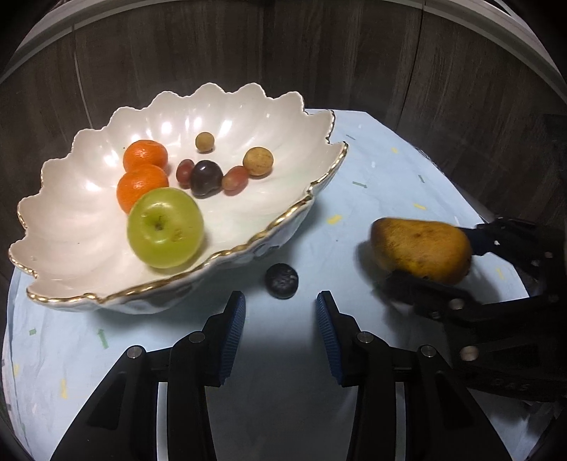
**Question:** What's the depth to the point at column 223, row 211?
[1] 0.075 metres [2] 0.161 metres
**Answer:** 2

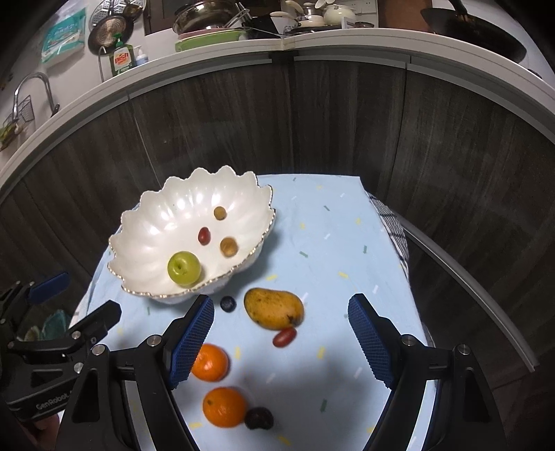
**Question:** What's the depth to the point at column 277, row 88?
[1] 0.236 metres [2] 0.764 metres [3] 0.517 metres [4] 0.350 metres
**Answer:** 3

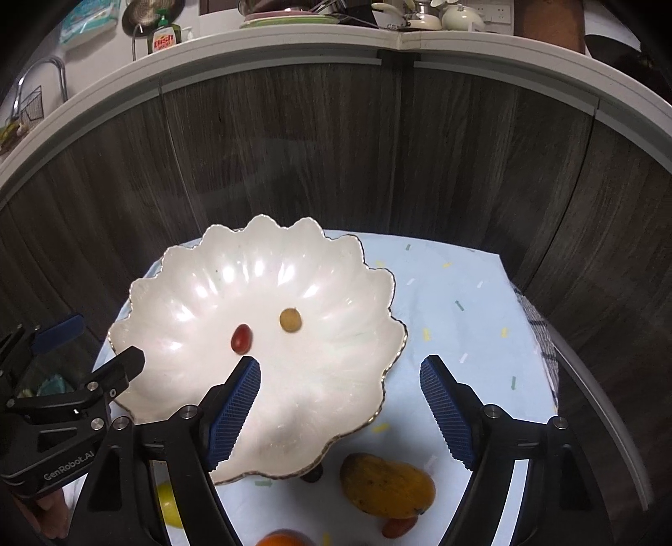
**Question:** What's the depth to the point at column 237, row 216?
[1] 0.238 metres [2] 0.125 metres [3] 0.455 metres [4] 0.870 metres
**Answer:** 3

